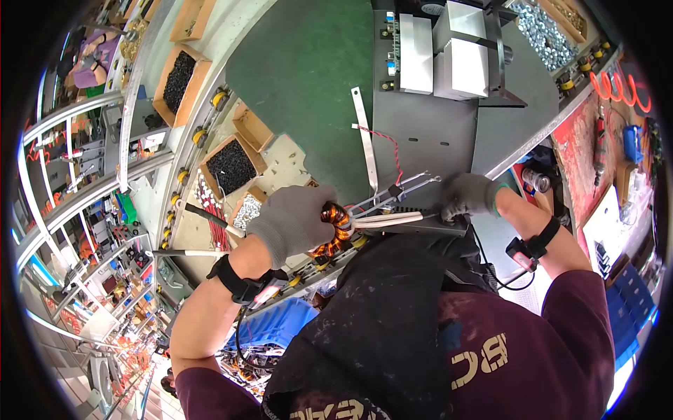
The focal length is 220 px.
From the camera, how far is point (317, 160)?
0.450m

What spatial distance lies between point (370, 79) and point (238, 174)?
478 mm

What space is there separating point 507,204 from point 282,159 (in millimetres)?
539

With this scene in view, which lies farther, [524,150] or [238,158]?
[238,158]

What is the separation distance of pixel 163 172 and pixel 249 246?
74.1cm

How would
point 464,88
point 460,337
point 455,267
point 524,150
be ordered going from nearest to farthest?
1. point 460,337
2. point 464,88
3. point 455,267
4. point 524,150

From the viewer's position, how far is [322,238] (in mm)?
263

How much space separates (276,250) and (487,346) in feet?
0.732

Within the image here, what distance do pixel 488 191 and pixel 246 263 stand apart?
1.157 feet

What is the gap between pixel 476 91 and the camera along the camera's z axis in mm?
190

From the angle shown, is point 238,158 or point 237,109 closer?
point 237,109

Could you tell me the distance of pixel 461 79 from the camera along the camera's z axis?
7.48 inches

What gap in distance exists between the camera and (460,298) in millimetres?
182

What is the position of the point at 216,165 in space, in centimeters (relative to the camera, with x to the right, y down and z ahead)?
(-41.1, -15.8, 60.2)

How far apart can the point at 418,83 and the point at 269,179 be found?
47.9 cm

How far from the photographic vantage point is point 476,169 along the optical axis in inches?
14.33

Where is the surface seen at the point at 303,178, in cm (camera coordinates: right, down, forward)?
(-10.5, -9.8, 57.0)

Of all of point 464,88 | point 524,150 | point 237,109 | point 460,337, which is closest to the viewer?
point 460,337

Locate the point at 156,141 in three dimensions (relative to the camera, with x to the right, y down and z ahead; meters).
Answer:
(-0.631, -0.248, 0.495)

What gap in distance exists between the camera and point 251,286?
8.60 inches

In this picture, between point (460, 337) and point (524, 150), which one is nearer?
point (460, 337)

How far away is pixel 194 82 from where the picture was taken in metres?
0.388

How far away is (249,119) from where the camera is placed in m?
0.525
